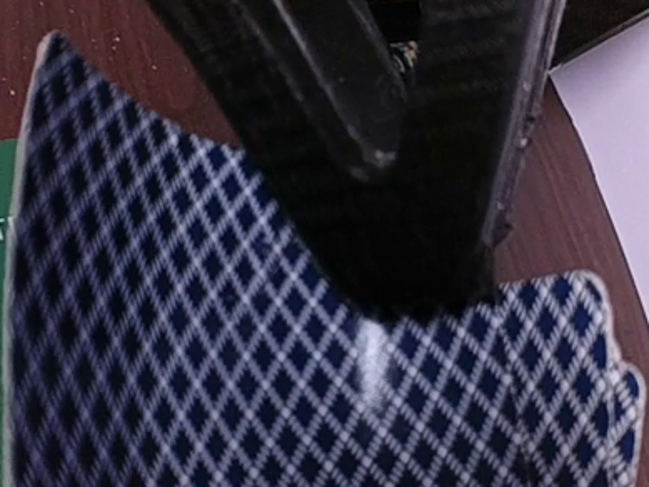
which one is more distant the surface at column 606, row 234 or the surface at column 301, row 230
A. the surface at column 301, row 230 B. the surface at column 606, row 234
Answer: B. the surface at column 606, row 234
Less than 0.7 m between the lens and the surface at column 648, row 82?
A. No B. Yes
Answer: B. Yes
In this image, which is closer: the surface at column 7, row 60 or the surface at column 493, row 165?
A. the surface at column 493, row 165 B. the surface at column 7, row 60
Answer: A. the surface at column 493, row 165
